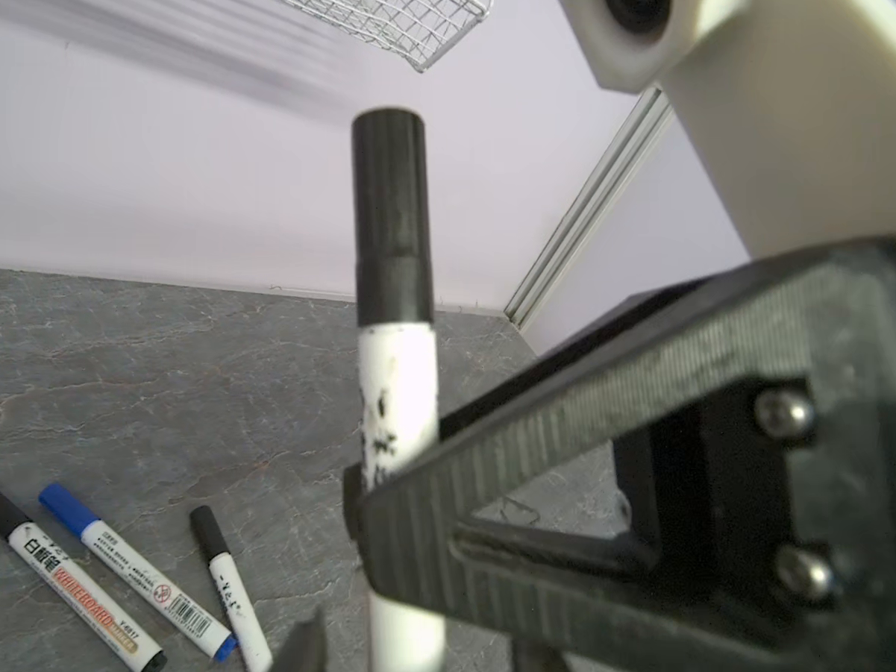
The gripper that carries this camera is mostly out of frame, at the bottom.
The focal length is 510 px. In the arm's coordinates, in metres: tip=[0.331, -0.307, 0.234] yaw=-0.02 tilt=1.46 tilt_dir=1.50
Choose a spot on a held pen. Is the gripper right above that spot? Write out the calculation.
Held pen: at (395, 388)
Where the gripper would land: (403, 654)
Offset right in the picture ~ -0.021 m
Offset up in the picture ~ 0.018 m
Picture right, in the arm's axes = (cos(yaw), sin(yaw)) = (cos(-0.02), sin(-0.02)) = (1.000, -0.020)
Picture up, in the arm's axes = (-sin(yaw), cos(yaw)) = (0.020, 1.000)
Move = offset right * picture right + offset up * picture up = -0.021 * (1.000, -0.020) + 0.018 * (0.020, 1.000) = (-0.021, 0.018) m
Target = tip + move = (0.331, -0.307) + (-0.021, 0.018) = (0.310, -0.289) m
Length of the move = sqrt((-0.021)**2 + 0.018**2) = 0.028 m
Lined up (within 0.02 m)? 0.028 >= 0.02, so no
